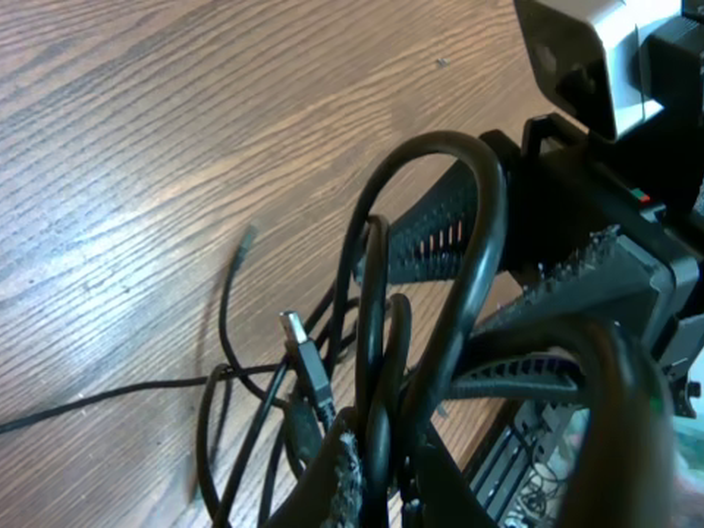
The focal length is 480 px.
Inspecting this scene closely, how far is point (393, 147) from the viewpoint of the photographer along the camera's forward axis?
48.9cm

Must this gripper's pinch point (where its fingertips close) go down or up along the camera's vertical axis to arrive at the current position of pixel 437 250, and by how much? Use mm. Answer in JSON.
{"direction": "up", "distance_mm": 40}

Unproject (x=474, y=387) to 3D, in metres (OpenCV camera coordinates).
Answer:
(0.041, 0.041, 0.154)

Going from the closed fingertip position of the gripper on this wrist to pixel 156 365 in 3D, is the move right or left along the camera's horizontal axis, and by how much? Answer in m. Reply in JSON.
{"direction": "left", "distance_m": 0.143}

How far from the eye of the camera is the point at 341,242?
437mm

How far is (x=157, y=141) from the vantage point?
1.214 feet

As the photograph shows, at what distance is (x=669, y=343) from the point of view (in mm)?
143

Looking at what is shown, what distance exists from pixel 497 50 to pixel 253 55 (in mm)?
346

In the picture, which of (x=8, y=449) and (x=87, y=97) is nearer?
(x=8, y=449)

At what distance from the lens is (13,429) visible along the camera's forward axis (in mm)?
298

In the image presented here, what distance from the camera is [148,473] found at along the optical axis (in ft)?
1.080

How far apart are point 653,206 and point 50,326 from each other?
1.112ft

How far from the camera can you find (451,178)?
181 millimetres

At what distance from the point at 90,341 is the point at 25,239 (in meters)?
0.075

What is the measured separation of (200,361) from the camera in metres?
0.358

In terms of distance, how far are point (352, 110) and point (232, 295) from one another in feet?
0.716

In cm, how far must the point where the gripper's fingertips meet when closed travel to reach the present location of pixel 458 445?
40.9

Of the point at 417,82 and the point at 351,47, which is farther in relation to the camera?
the point at 417,82

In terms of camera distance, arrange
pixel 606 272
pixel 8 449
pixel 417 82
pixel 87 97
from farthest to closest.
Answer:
pixel 417 82, pixel 87 97, pixel 8 449, pixel 606 272

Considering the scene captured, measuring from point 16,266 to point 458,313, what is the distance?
1.057 feet

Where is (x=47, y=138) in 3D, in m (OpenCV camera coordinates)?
(-0.202, -0.084, 0.334)

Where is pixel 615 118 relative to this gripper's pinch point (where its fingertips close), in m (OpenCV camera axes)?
(0.067, -0.075, 0.033)

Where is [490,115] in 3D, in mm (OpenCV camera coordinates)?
(172, -185, 579)

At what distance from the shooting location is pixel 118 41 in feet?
1.208

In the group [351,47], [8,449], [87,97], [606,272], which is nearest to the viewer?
[606,272]

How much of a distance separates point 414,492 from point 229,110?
0.391m

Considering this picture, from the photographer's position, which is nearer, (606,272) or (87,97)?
(606,272)
